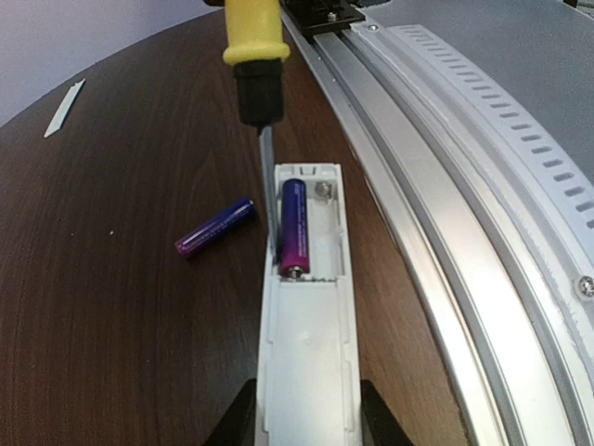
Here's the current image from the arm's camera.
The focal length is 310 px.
d_depth(the metal rail at <445, 214>, the white remote control at <306, 325>) ... 5 cm.
the thin flat white cover strip at <63, 107> depth (from camera) ... 33 cm.
further back: pixel <53, 246> or pixel <364, 348> ... Pixel <53, 246>.
pixel <299, 212> z distance from camera ... 11 cm.
pixel <83, 273> camera range ... 16 cm.
measured distance the metal rail at <445, 214> to the thin flat white cover strip at <63, 107> ... 48 cm.
extra depth of pixel <517, 119> over pixel <277, 186> ... 3 cm.
pixel <414, 289> depth value ... 12 cm.
